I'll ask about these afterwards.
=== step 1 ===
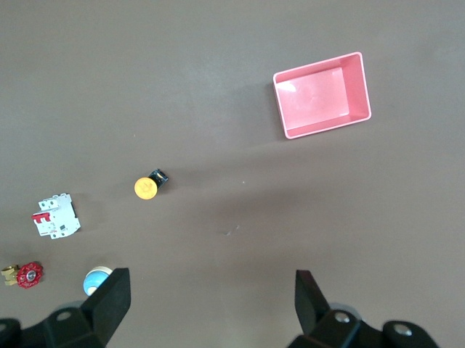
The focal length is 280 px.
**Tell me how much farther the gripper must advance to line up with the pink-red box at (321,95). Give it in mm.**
376 mm

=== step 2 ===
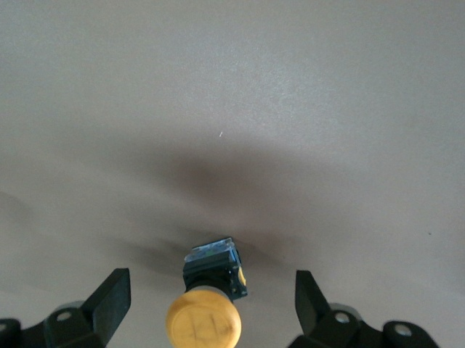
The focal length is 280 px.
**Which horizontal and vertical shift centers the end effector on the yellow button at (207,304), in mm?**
left: 3 mm / down: 1 mm

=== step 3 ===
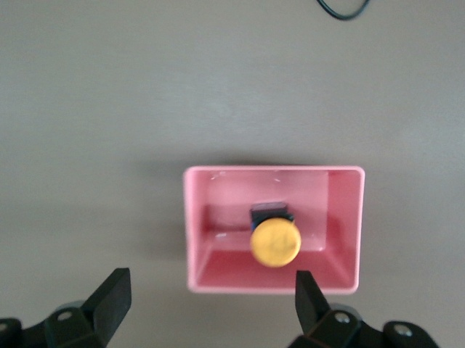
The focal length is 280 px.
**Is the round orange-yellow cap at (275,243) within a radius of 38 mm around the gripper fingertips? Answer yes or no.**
no

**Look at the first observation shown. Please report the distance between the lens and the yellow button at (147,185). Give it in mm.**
481 mm

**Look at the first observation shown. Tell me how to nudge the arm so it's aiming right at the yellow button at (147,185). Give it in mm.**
left: 135 mm / up: 4 mm

